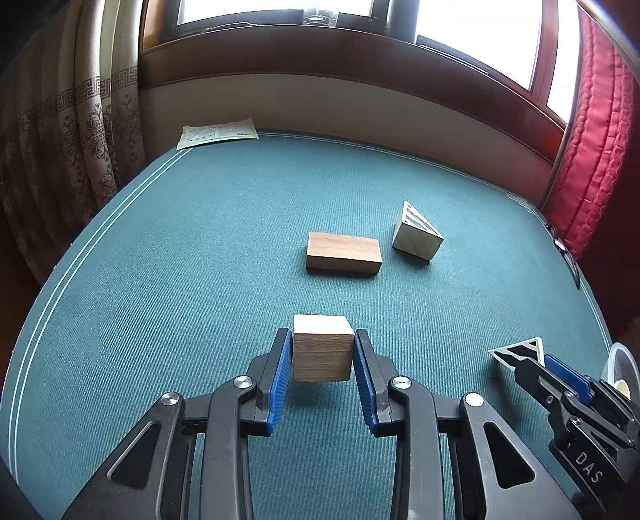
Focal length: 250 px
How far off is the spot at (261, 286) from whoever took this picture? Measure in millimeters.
Roughly 175 millimeters
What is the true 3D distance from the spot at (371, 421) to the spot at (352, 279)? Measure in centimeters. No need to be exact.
Roughly 13 centimeters
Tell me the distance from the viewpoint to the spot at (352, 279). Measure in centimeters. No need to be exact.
Roughly 19 centimeters
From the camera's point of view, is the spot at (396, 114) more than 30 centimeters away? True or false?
True
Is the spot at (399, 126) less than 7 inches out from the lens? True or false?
False
